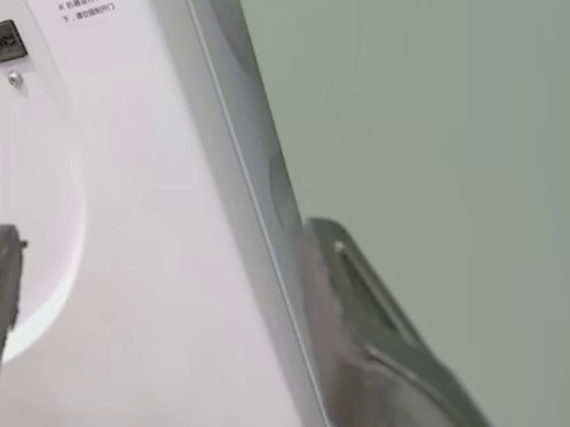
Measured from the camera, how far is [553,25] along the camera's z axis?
320 millimetres

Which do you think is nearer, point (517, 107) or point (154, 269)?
point (517, 107)

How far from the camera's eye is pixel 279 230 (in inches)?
16.64

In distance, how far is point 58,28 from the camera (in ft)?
1.074

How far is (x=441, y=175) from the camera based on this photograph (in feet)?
1.224

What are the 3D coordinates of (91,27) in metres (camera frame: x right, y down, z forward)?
(-0.095, -0.092, 0.325)

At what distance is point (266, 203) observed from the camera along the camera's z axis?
40.8 cm

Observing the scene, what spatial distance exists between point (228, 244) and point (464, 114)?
0.485 ft

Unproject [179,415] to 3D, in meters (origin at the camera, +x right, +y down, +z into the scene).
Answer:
(-0.078, 0.148, 0.518)

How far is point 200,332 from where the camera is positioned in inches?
18.02

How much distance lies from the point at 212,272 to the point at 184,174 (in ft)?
0.239

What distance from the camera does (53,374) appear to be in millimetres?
508

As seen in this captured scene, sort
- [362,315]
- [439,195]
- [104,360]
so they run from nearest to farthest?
[362,315] < [439,195] < [104,360]

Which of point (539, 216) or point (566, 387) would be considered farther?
point (566, 387)

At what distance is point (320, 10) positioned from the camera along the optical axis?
321mm

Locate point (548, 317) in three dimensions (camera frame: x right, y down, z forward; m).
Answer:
(0.145, 0.057, 0.428)

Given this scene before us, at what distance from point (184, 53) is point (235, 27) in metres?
0.030

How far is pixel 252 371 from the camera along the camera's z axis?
476mm

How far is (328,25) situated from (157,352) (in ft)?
0.857

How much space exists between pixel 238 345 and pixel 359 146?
168 mm

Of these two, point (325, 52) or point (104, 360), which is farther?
point (104, 360)

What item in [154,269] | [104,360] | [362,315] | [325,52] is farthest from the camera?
[104,360]

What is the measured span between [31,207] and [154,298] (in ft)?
0.327
